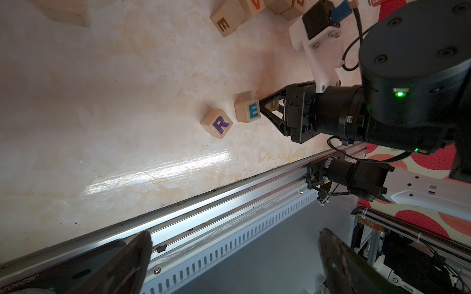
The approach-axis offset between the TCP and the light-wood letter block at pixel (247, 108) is 18 centimeters.
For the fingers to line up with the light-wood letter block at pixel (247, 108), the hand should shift 2 centimeters right.
